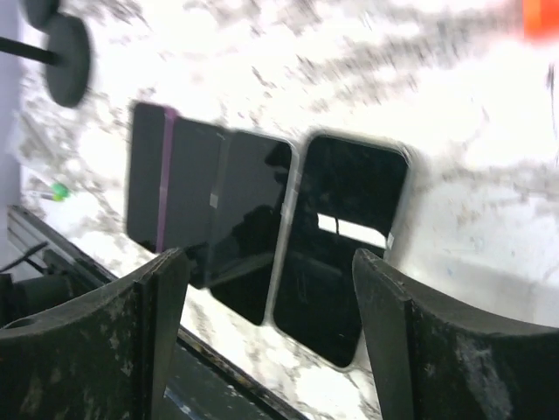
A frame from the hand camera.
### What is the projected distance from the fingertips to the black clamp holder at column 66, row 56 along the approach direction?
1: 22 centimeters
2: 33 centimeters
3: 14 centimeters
2

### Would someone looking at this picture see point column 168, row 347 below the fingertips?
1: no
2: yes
2

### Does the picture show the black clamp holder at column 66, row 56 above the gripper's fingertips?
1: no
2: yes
2

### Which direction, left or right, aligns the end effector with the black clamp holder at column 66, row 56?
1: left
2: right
1

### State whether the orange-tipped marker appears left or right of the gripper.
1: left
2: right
2

